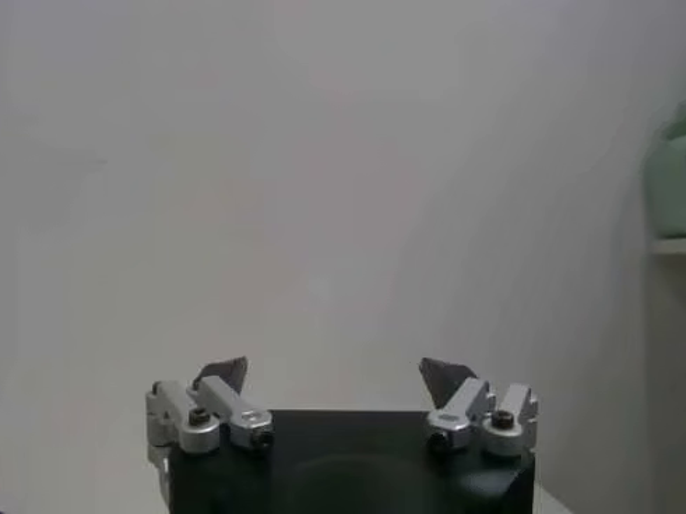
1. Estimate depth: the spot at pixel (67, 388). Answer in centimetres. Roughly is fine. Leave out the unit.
54
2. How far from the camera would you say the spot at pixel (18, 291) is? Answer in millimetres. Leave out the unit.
534
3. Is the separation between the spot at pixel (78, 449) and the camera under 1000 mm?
Yes.
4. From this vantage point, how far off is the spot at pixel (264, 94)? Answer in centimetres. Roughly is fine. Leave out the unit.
57
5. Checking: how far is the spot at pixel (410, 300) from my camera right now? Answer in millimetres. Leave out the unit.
594
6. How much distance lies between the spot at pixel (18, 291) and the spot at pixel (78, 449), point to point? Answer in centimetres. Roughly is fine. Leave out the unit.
21
